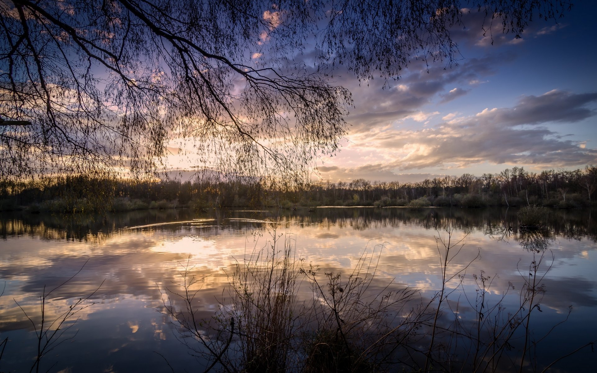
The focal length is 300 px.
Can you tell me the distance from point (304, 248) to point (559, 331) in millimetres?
10541

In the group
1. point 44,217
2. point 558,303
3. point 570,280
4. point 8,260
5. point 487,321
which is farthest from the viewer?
point 44,217

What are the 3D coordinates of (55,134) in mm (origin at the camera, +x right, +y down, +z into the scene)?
(-3190, -680, 3910)

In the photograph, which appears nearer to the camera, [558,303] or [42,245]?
[558,303]

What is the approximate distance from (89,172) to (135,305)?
4.97 metres

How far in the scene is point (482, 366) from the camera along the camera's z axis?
495cm

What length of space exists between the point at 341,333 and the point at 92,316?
7.09 meters

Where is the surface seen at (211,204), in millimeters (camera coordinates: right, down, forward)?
(-1273, 266, 4352)

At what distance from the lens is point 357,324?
4.77 m

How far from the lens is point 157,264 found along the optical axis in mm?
12195

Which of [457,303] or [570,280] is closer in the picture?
[457,303]

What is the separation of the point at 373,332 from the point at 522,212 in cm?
2481

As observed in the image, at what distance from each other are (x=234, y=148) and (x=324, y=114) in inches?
50.3

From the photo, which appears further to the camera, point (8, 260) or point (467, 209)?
point (467, 209)

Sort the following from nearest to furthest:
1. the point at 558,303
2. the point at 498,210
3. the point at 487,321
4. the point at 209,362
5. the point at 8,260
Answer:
the point at 209,362 → the point at 487,321 → the point at 558,303 → the point at 8,260 → the point at 498,210

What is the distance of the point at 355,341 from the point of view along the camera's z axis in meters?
4.58

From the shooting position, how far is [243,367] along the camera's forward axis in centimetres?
436

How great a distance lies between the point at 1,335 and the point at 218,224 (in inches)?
876

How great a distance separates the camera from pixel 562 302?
7766 millimetres

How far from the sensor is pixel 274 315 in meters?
4.25

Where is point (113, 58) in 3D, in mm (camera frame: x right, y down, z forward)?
(-2495, -1727, 4008)

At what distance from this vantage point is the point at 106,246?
1709cm

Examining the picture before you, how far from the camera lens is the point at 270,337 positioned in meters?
4.29
